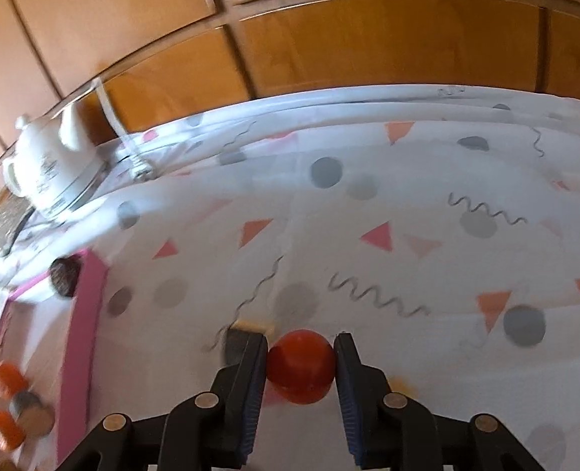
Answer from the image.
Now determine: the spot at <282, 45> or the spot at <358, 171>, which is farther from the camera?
The spot at <282, 45>.
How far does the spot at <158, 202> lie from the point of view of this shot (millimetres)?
Around 308 millimetres.
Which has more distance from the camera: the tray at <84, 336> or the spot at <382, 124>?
The spot at <382, 124>.
